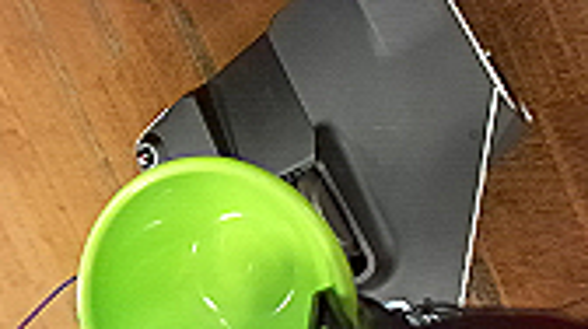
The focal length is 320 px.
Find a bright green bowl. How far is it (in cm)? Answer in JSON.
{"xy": [211, 253], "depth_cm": 15.9}
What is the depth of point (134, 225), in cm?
14.3
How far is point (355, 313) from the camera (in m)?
0.123
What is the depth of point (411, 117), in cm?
39.9
